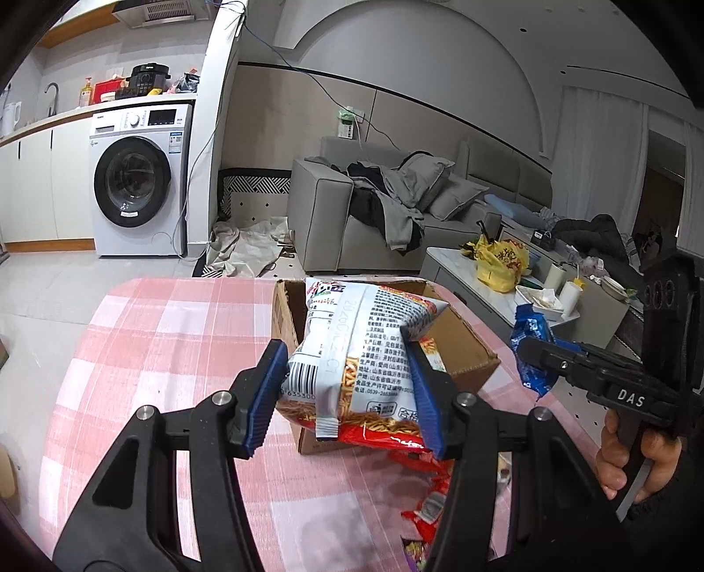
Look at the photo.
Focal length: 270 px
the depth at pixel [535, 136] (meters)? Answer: Roughly 3.09 metres.
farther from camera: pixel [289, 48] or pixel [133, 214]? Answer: Pixel [289, 48].
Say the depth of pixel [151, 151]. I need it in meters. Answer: Roughly 1.32 metres.
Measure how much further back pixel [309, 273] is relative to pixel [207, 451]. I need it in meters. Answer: Roughly 1.87 metres.
